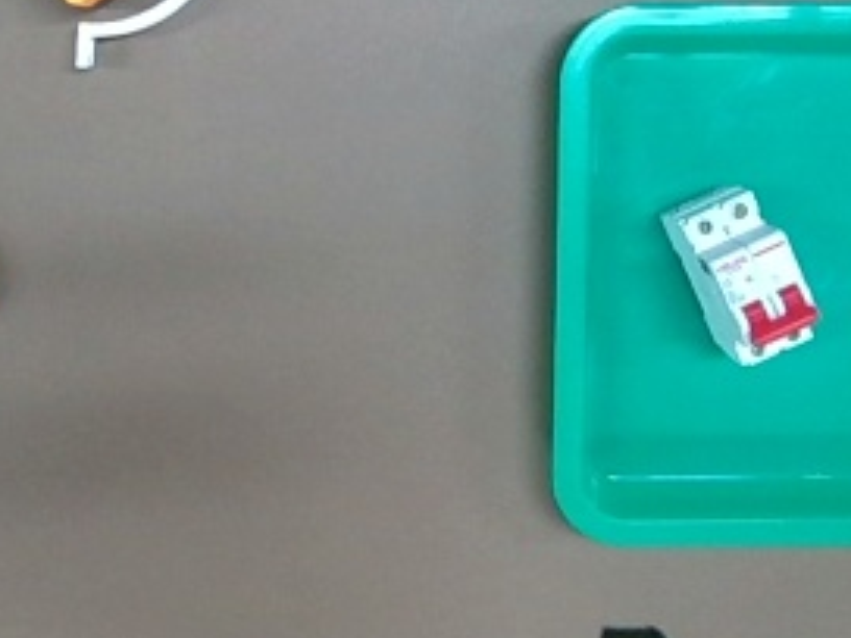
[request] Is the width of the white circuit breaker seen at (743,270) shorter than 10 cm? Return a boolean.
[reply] True
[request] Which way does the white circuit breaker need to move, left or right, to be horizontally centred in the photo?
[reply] Left.
